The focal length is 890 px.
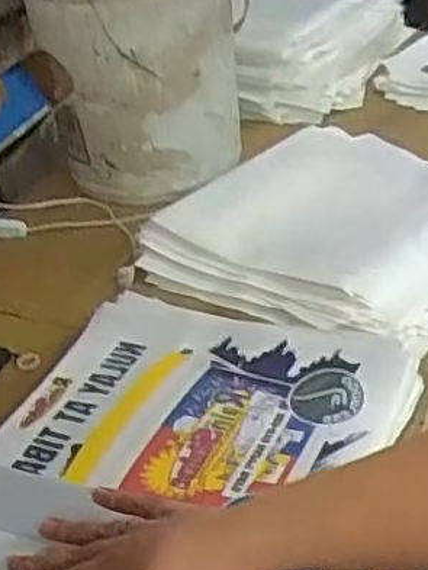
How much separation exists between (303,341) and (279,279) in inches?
5.62

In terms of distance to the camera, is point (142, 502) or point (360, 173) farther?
point (360, 173)

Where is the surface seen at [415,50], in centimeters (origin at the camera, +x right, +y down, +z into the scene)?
(35.1, -40.8, 156.5)

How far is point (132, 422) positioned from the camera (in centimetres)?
86.5

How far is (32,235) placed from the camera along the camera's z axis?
1224 mm

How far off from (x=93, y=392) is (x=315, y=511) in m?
0.515

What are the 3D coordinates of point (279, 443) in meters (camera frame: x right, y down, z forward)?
(0.060, 0.145, 0.807)

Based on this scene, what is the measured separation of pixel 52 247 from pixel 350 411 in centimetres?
52.8

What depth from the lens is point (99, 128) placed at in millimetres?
1196

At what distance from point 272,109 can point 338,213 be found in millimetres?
372

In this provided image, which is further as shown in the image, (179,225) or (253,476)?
(179,225)

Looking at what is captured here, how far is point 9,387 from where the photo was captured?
976 mm

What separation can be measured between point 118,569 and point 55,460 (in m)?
0.359

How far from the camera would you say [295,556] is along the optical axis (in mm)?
429

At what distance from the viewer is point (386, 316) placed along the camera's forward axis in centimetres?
95.2

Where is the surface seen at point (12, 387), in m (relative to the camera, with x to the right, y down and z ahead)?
(-0.219, 0.112, 0.977)

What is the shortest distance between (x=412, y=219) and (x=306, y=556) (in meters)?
0.748

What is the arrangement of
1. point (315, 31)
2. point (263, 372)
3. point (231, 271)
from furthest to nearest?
point (315, 31)
point (231, 271)
point (263, 372)

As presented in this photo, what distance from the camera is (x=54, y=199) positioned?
130.2cm

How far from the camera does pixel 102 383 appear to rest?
0.918 metres

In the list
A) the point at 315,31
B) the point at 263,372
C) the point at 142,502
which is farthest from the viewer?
the point at 315,31

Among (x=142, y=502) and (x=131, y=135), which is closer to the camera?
(x=142, y=502)

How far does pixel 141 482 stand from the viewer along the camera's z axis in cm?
78.9
